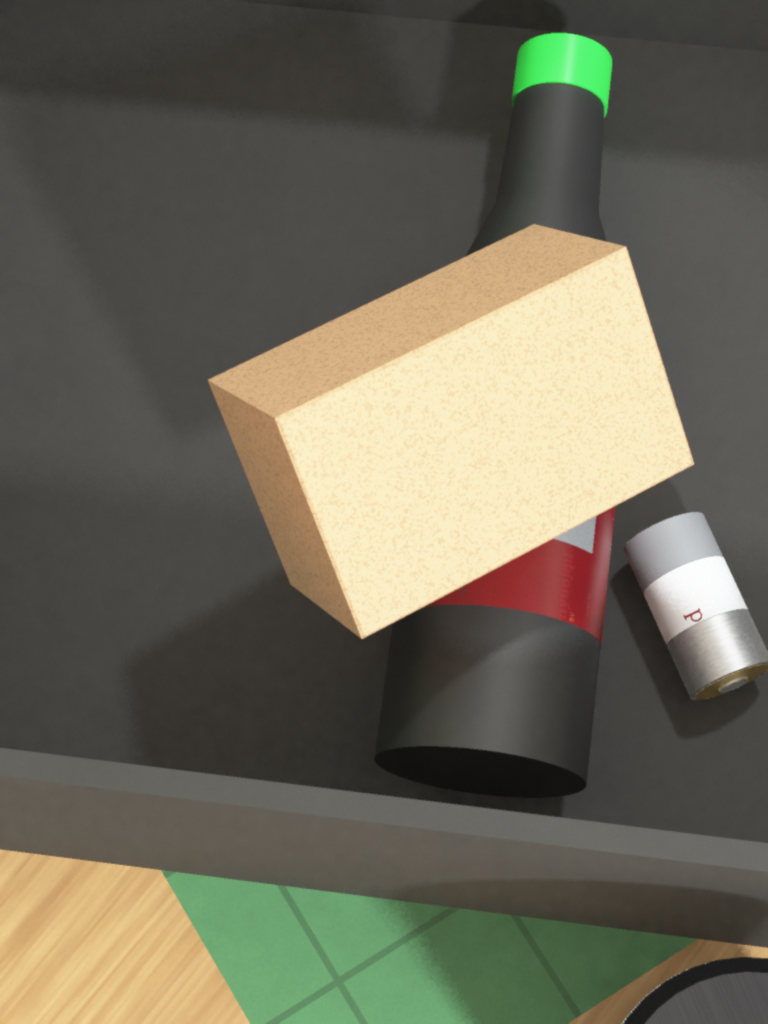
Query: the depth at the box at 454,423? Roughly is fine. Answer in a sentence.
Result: The box at 454,423 sits about 51 cm away.
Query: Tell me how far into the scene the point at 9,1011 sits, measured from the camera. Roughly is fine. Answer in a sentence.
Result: It's 60 cm away.
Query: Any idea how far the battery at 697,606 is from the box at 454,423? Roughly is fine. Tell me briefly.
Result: Around 12 cm, point to point.
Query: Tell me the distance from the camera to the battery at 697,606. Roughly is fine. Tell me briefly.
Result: 60 cm, roughly.
